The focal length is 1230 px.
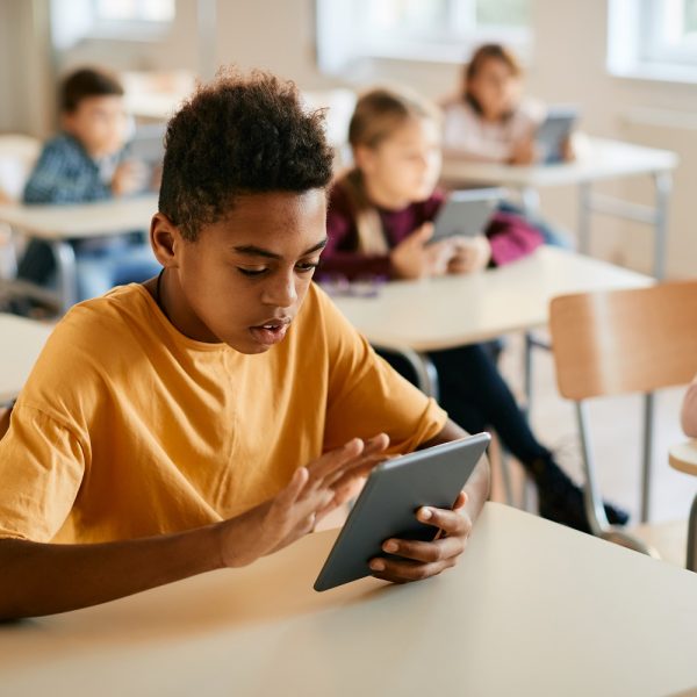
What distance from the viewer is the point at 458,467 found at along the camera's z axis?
1195 mm

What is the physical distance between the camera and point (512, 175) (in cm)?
457

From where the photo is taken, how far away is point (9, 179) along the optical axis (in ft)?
14.4

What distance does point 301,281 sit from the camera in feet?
4.13

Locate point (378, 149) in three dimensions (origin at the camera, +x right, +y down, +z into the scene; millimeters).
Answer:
(70, -472, 2900)

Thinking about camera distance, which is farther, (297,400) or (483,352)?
(483,352)

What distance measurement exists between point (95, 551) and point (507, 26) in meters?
5.71

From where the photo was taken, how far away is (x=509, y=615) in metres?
1.17

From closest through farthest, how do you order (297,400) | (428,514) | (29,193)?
(428,514)
(297,400)
(29,193)

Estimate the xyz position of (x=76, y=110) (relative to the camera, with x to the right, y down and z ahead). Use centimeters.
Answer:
(-97, -84, 435)

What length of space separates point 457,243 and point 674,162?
2.45 metres

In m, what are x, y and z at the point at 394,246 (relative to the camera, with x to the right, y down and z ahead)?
(0.11, -0.25, 2.96)

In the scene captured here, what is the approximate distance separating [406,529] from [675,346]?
108 cm

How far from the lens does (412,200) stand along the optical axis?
299 centimetres

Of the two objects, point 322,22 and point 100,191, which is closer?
point 100,191

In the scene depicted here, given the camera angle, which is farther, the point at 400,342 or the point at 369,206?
the point at 369,206

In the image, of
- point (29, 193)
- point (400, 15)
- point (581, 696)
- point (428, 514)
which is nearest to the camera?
point (581, 696)

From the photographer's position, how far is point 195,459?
138cm

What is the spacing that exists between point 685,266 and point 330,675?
4.68 meters

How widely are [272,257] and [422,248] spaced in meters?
1.60

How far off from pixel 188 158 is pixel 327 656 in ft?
1.68

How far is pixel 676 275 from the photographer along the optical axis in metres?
5.48

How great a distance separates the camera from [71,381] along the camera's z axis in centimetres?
121
